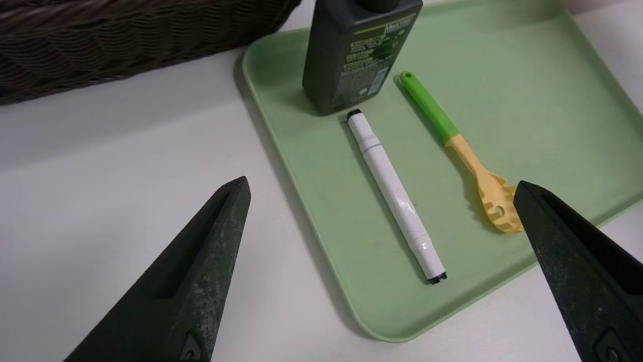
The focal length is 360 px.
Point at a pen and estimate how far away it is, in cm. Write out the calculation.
Location: (395, 194)
Endpoints: (352, 111), (439, 281)
Size in pixels = sqrt((439 - 352)^2 + (281 - 111)^2) = 191 px
Physical size ≈ 15.2 cm
Distance from the camera = focal length * physical size / size in pixels = 360 * 15.2 / 191 = 28.6 cm
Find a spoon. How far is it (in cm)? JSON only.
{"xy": [459, 149], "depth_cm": 30.9}
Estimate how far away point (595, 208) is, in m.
0.341
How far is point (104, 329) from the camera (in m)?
0.066
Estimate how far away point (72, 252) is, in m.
0.228
